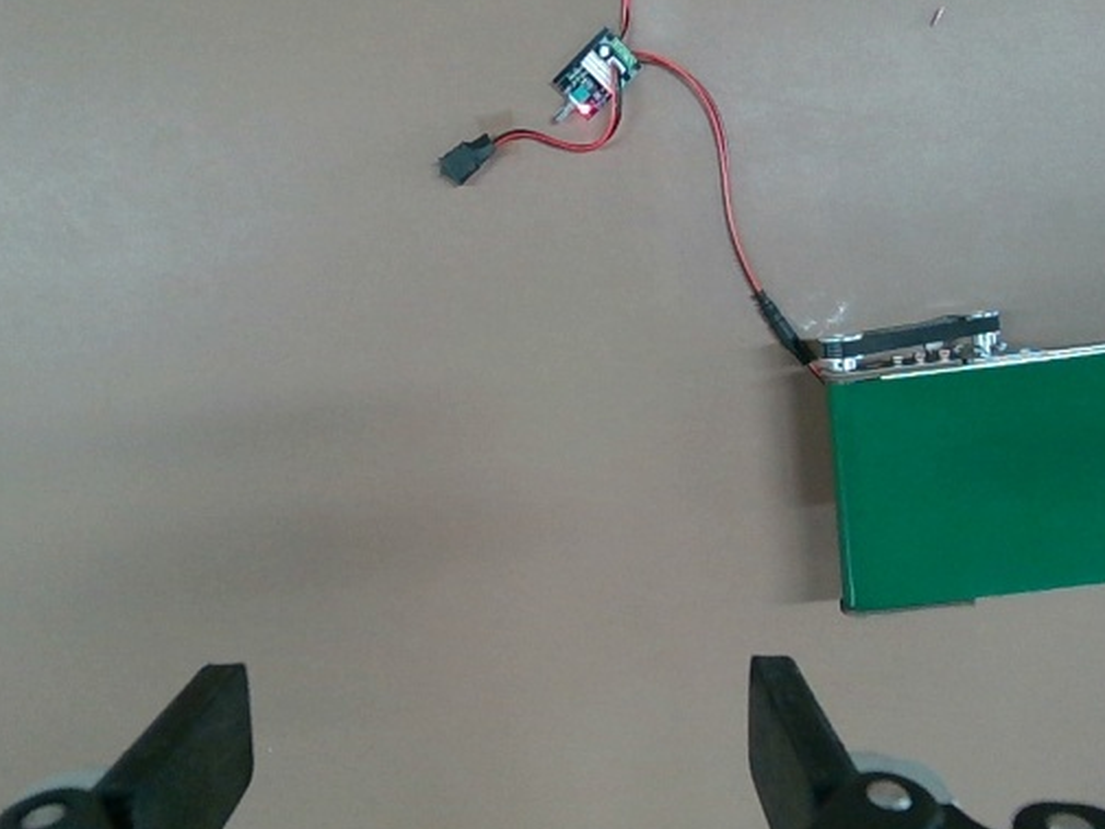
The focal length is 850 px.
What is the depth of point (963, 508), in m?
0.523
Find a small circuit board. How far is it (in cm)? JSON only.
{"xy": [607, 64], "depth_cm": 54.9}
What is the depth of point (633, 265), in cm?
57.8
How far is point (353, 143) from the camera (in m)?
0.570
